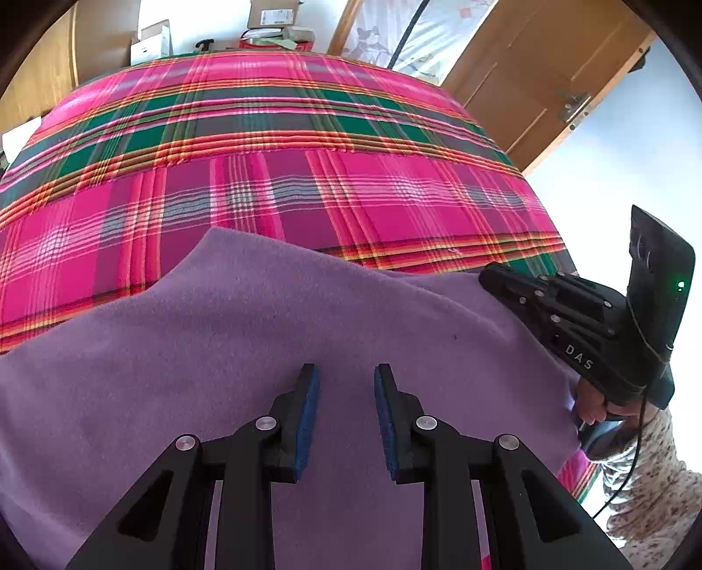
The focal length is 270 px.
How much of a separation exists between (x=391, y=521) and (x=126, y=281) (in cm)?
19.4

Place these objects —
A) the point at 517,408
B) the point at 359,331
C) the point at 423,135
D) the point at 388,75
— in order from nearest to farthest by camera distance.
1. the point at 359,331
2. the point at 517,408
3. the point at 423,135
4. the point at 388,75

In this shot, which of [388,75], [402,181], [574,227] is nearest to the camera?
[402,181]

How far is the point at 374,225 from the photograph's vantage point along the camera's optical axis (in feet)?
0.609

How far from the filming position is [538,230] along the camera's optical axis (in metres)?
0.284

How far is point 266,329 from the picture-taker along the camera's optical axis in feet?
0.385

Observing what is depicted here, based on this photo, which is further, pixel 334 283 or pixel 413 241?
pixel 413 241

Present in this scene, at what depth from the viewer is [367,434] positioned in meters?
0.119

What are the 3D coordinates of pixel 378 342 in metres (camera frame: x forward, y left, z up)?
(0.137, -0.015, -0.021)

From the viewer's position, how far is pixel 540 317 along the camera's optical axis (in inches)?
5.44

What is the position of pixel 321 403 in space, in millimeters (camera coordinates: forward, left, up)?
(118, 13, -47)

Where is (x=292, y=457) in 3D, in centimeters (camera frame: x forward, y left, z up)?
(6.6, 1.6, -4.4)

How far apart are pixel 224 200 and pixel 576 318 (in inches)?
9.46

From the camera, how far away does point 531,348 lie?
0.583ft

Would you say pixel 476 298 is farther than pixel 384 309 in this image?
Yes

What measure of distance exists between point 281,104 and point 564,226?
1.334m

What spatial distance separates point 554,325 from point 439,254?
10.2 cm

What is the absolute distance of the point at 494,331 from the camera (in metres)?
0.165

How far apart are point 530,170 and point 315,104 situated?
105.2 centimetres

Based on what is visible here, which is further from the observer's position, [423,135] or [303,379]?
[423,135]

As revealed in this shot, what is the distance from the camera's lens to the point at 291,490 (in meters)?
0.097

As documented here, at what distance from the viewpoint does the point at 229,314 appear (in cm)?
11.2

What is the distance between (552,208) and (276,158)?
1389 mm
